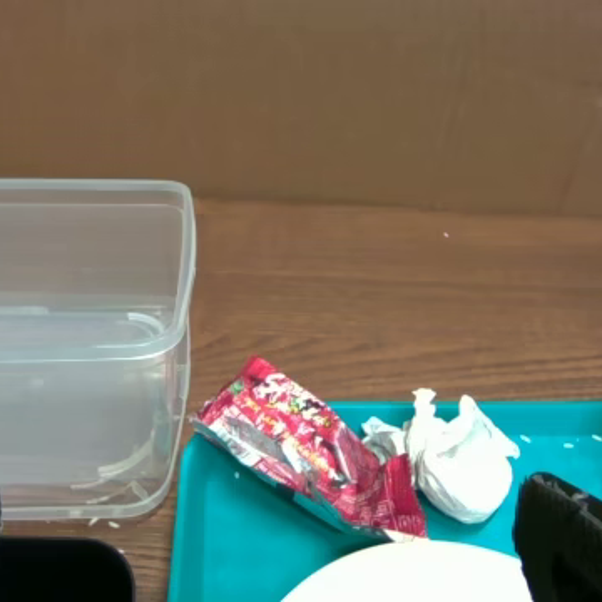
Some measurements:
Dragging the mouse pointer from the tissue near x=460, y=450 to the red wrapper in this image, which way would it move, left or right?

left

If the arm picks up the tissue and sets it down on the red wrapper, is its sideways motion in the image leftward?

yes

